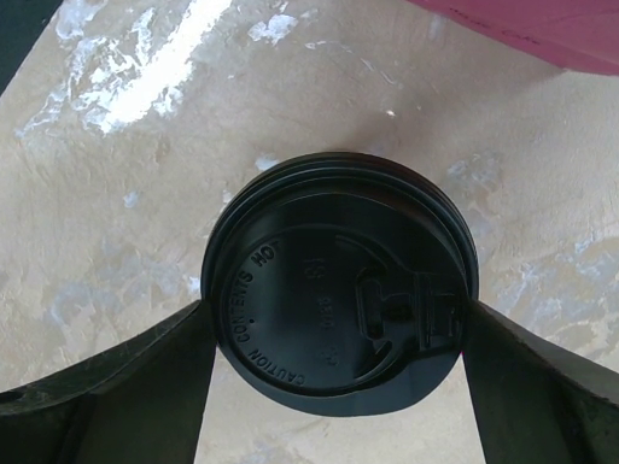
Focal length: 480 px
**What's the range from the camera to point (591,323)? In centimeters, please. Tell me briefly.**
The estimated depth of point (591,323) from the camera is 24.8 cm.

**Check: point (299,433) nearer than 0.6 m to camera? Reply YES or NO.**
YES

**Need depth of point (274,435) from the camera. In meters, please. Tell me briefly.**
Point (274,435) sits 0.290 m from the camera.

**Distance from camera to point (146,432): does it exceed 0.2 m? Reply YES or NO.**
NO

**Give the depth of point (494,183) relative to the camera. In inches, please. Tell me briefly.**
Point (494,183) appears at a camera distance of 8.9 in.

